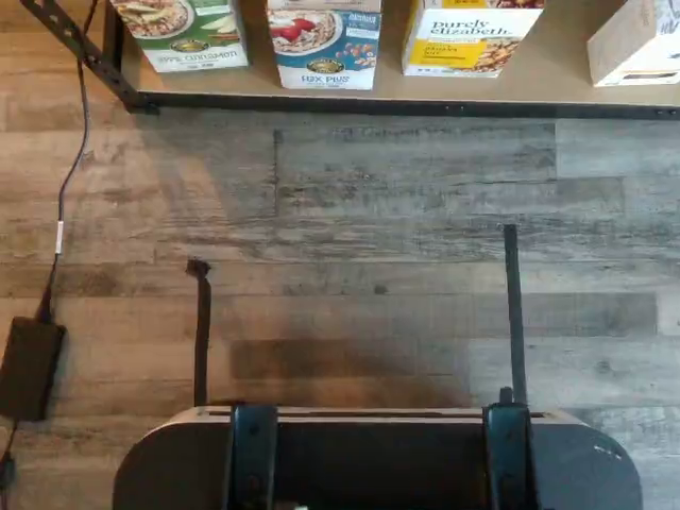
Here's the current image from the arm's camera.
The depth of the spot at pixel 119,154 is 96 cm.
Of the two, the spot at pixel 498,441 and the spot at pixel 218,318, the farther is the spot at pixel 218,318.
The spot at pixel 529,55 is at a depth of 90 cm.
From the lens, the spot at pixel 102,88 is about 96 cm away.
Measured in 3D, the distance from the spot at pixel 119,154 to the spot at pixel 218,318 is 28 cm.
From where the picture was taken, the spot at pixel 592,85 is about 90 cm away.
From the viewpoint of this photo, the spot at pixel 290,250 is 95 cm away.
